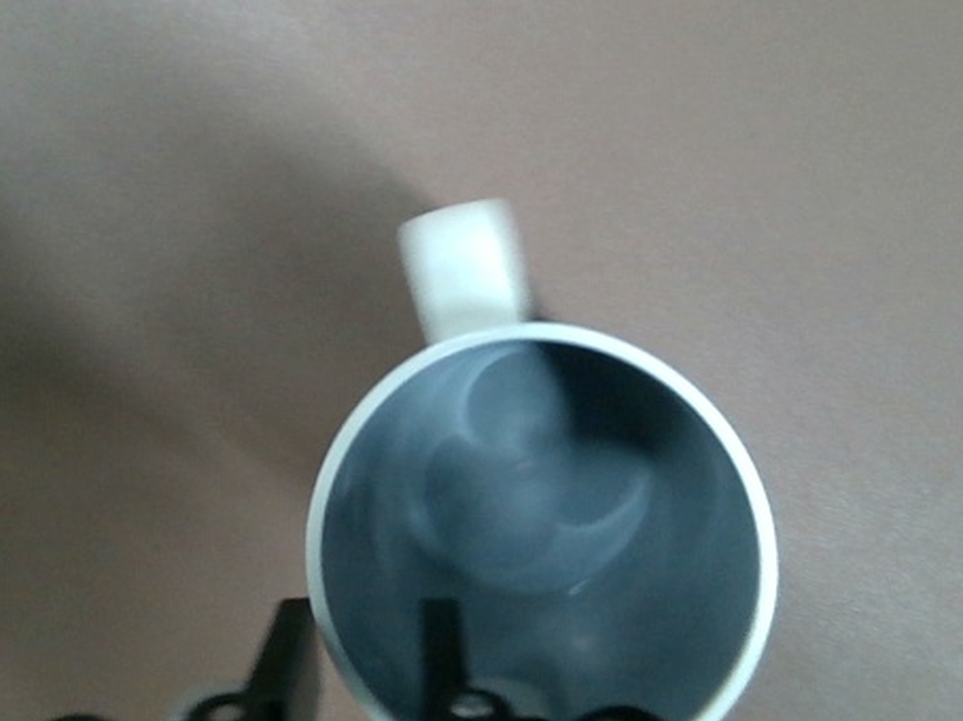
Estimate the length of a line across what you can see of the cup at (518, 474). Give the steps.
True span ≈ 8.4 cm
Endpoints: (317, 487), (749, 460)
Span in the image = √((749 - 317)² + (487 - 460)²) = 433 px
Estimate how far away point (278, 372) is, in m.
0.24
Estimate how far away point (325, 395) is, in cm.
24.1
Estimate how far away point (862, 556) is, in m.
0.23
